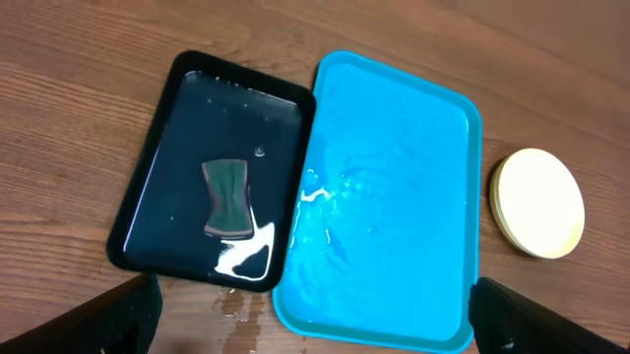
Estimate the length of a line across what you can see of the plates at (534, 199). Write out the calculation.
Real span ≈ 18.7 cm
Edge pixels: (512, 154), (563, 256)
Span in the image = sqrt((563 - 512)^2 + (256 - 154)^2) = 114 px
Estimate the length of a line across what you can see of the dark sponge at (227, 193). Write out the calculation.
Real span ≈ 9.8 cm
Edge pixels: (226, 159), (229, 239)
Span in the image = sqrt((229 - 226)^2 + (239 - 159)^2) = 80 px
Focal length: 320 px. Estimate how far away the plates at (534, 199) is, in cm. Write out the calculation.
Depth = focal length * real span / span in the image = 320 * 18.7 / 114 = 52.5 cm
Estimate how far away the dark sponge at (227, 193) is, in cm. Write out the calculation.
Depth = focal length * real span / span in the image = 320 * 9.8 / 80 = 39.2 cm
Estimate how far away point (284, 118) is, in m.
0.45
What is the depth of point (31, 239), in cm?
33.1
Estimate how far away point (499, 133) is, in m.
0.58
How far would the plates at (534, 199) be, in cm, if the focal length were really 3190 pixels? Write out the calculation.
Depth = focal length * real span / span in the image = 3190 * 18.7 / 114 = 523.3 cm
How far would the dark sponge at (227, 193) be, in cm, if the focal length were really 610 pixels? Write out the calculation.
Depth = focal length * real span / span in the image = 610 * 9.8 / 80 = 74.7 cm
